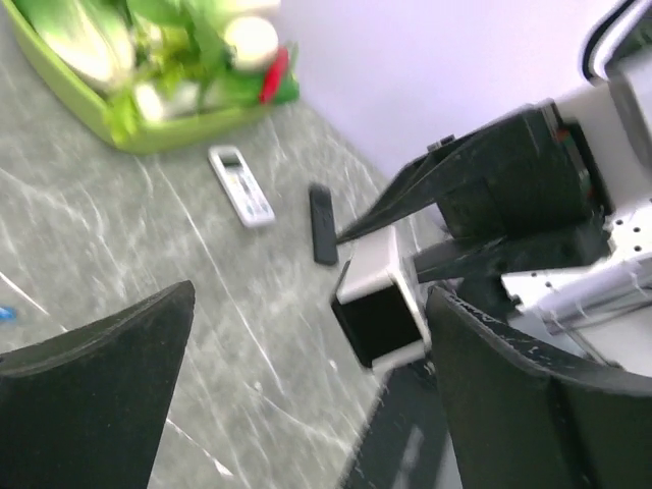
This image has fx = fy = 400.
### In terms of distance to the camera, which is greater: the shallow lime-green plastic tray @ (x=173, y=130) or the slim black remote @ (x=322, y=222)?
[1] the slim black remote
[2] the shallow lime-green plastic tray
[1] the slim black remote

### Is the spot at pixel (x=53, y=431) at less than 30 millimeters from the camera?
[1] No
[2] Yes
[1] No

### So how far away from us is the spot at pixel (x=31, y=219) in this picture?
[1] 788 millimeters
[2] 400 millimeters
[2] 400 millimeters

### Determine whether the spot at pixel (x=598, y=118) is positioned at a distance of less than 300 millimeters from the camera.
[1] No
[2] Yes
[2] Yes

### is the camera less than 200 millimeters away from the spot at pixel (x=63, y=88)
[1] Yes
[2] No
[2] No

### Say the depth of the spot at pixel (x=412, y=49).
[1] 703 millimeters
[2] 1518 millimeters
[1] 703 millimeters

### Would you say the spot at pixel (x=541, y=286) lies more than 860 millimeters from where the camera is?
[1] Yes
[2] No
[2] No

